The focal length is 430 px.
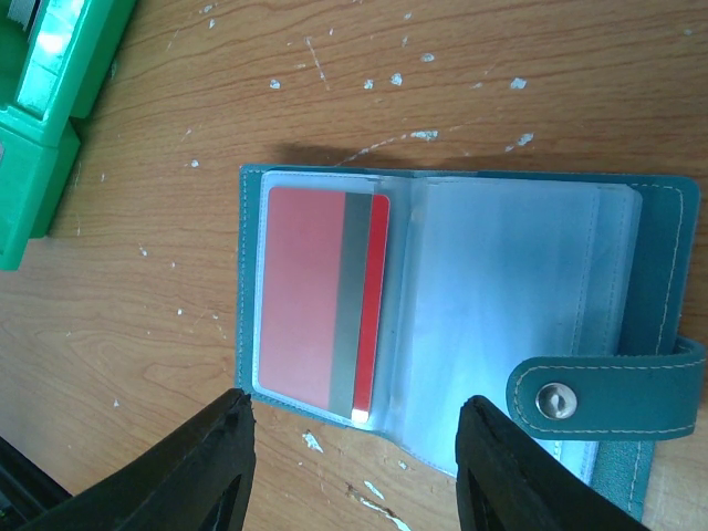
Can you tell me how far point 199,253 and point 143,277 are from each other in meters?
0.061

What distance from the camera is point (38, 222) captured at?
32.8 centimetres

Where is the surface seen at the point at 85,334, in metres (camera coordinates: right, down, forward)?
(-0.200, 0.053, 0.320)

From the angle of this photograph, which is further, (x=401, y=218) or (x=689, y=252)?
(x=401, y=218)

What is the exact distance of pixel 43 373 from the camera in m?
0.371

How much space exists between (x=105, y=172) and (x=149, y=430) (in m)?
0.173

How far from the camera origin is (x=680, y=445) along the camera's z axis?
0.116 meters

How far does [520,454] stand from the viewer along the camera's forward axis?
65 millimetres

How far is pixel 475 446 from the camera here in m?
0.080

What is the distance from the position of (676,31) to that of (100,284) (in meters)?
0.333

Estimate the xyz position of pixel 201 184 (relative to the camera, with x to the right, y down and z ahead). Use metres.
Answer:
(-0.081, -0.042, 0.230)

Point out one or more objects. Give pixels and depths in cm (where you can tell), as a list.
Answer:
- grey band (351, 293)
- teal card holder (653, 277): 11.2 cm
- snap (556, 401): 10.7 cm

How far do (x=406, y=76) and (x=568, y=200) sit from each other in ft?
0.250

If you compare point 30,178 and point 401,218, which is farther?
point 30,178

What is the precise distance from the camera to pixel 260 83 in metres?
0.201

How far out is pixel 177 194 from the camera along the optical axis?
9.59 inches

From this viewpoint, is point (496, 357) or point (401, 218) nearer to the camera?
point (496, 357)

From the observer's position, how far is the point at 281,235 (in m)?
0.173
